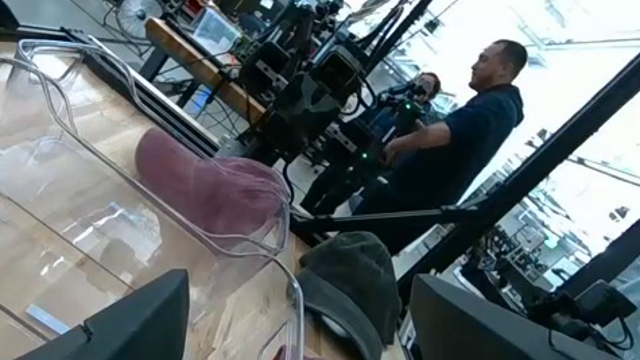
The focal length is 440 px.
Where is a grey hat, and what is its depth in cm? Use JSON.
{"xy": [345, 277], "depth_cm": 67.8}
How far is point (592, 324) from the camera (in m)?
0.803
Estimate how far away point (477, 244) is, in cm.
88.0
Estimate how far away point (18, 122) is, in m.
0.409
